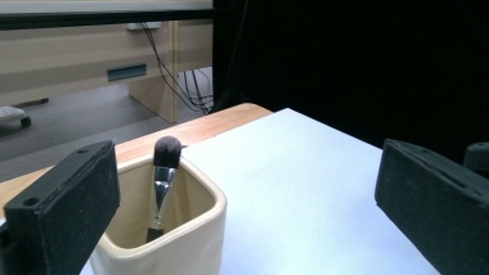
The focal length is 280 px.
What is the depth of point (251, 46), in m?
1.38
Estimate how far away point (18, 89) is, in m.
1.14
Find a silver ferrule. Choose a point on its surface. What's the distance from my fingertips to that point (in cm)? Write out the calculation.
Where the fingertips would meet: pixel (240, 153), depth ≈ 11.4 cm
Silver ferrule: pixel (164, 174), depth ≈ 20.7 cm
Forward = object depth − fingertip depth = 20.7 − 11.4 = 9.3 cm
Right of the fingertips ≈ -4.9 cm
Down from the fingertips ≈ 2.2 cm
Straight-line distance = √(forward² + right² + down²) = √(9.3² + (-4.9)² + 2.2²) = 10.7 cm
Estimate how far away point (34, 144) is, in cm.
146.1
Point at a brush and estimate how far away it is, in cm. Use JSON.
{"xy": [167, 149], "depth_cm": 20.6}
